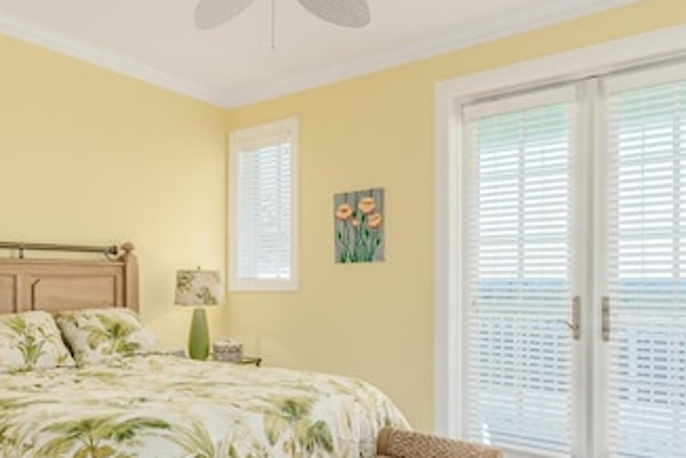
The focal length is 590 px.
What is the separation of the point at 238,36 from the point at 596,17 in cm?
205

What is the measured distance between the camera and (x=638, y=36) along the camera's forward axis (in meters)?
3.29

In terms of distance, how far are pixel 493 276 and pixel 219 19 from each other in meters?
2.16

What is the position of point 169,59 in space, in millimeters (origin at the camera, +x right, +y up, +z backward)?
(-1228, 1163, -4098)

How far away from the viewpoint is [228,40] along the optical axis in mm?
3818

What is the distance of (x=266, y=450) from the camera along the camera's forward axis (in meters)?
1.91

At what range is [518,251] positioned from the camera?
359cm

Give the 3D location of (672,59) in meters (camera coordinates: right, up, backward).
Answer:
(1.67, 0.85, -3.26)

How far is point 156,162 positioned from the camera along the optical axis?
428 centimetres

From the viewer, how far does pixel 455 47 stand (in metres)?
3.85

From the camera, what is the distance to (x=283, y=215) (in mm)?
4586

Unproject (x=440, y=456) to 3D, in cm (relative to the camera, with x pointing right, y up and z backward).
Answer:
(37, -90, -227)

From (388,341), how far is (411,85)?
1.71 meters

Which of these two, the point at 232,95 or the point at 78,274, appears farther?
the point at 232,95

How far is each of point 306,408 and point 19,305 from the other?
2.08 m

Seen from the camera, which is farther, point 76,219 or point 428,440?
point 76,219

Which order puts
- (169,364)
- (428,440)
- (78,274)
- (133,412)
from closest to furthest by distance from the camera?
(133,412) < (428,440) < (169,364) < (78,274)

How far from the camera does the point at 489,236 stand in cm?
371

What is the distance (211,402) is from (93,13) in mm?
2491

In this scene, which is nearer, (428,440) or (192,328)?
(428,440)

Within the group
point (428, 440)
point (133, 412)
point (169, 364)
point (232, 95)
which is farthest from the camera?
point (232, 95)

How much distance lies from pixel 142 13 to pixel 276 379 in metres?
2.27

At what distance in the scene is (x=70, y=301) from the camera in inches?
138
